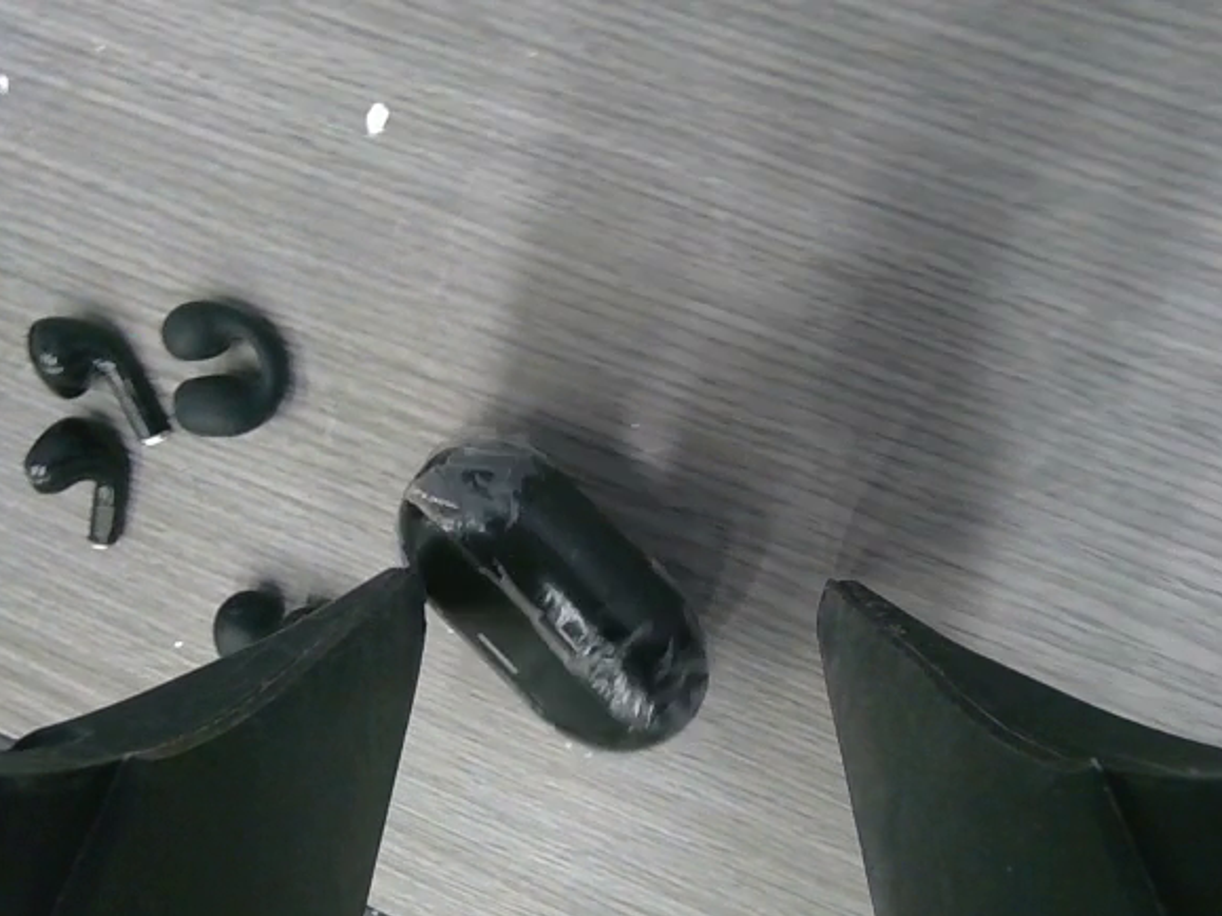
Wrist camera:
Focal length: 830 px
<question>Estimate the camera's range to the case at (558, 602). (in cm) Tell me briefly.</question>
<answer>The case at (558, 602) is at a depth of 12.7 centimetres.</answer>
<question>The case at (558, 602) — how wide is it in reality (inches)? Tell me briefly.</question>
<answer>The breadth of the case at (558, 602) is about 1.2 inches.</answer>
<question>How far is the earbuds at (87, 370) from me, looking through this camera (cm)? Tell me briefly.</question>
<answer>The earbuds at (87, 370) sits 17.0 centimetres from the camera.</answer>
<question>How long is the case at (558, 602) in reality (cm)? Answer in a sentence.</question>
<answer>The longest side of the case at (558, 602) is approximately 6.0 centimetres.</answer>
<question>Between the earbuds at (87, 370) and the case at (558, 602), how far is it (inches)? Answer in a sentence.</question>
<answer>The direct distance between the case at (558, 602) and the earbuds at (87, 370) works out to 4.7 inches.</answer>
